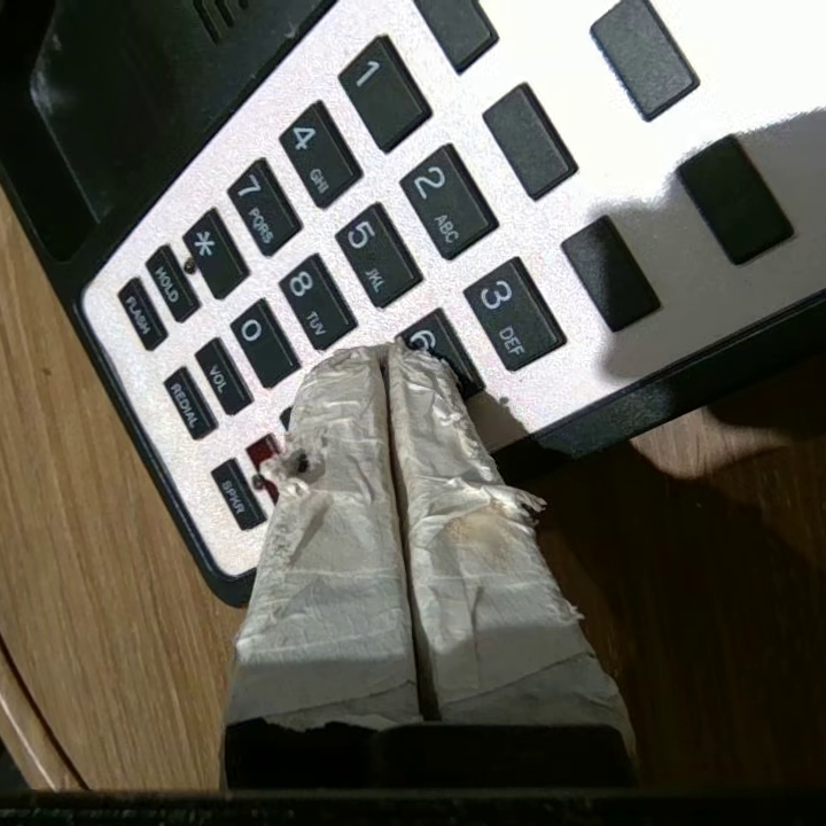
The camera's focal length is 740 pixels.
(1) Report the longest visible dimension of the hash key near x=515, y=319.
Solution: 14 mm
